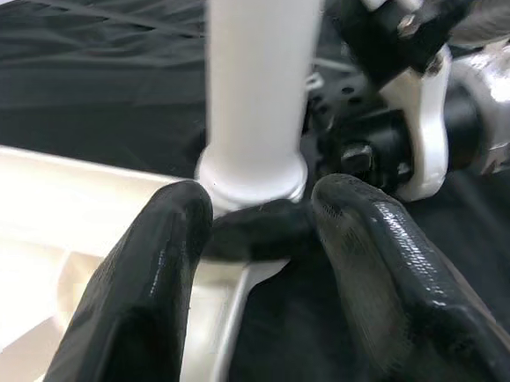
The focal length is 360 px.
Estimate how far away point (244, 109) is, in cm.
15.1
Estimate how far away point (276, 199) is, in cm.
17.1
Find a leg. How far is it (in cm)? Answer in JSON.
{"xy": [259, 75], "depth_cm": 14.1}
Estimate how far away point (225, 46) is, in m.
0.14
